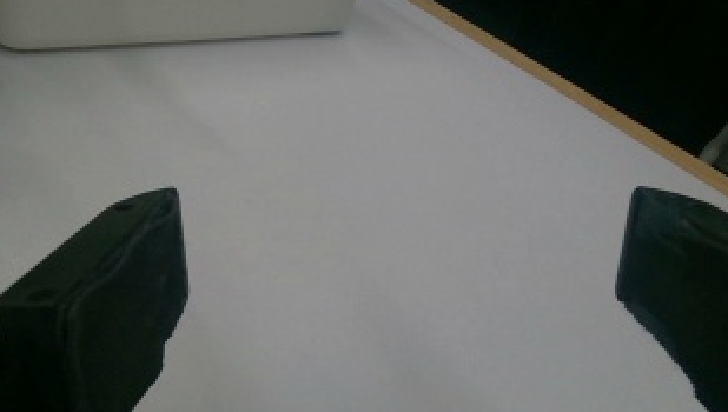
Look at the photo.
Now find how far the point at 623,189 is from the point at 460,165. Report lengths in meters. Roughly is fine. approx 0.13 m
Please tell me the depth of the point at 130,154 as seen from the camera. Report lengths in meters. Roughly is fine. Maybe 0.26 m.
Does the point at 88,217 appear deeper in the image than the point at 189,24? Nope.
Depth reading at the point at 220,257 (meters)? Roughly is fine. Estimated at 0.22 m.
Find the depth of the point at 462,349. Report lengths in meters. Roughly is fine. Estimated at 0.22 m.
